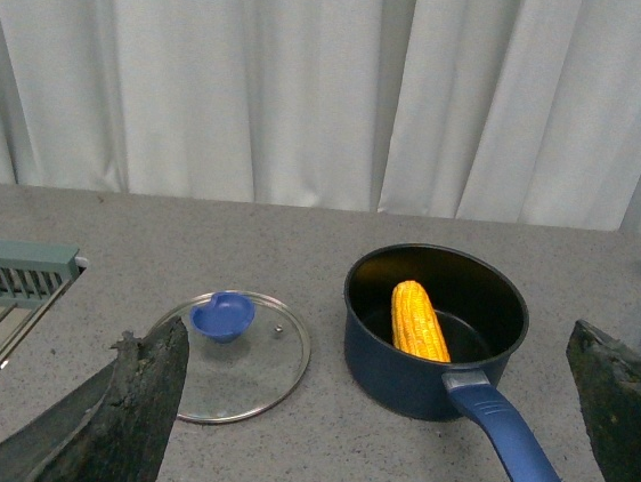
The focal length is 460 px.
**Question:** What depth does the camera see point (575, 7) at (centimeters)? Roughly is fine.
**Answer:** Approximately 54 centimeters

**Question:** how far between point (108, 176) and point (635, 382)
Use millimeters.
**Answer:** Approximately 779 millimeters

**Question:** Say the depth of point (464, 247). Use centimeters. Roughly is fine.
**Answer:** Approximately 65 centimeters

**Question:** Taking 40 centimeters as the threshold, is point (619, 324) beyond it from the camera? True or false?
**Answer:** True

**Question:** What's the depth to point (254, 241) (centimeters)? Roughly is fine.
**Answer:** Approximately 64 centimeters

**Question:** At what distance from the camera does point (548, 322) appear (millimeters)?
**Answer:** Approximately 528 millimeters

